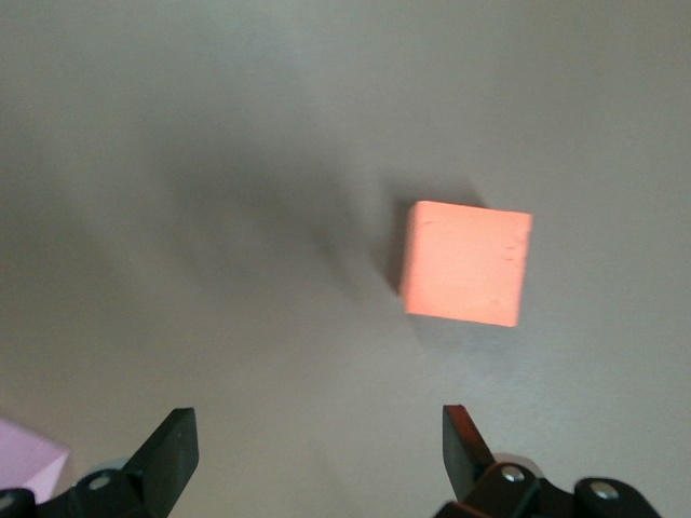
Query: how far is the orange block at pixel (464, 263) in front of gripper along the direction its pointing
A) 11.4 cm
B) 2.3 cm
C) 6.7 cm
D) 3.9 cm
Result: C
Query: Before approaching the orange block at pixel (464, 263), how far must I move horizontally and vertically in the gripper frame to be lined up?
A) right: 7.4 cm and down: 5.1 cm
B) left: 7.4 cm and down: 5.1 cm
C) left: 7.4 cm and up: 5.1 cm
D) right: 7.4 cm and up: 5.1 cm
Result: D
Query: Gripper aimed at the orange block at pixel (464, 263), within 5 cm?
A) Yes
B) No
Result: B
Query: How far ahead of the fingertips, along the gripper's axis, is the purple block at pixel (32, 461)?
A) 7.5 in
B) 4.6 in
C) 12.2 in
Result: B
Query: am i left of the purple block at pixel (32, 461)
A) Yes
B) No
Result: B
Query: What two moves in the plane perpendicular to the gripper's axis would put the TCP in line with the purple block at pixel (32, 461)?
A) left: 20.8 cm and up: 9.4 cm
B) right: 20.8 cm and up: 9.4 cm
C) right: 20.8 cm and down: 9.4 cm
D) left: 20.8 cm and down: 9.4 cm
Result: D
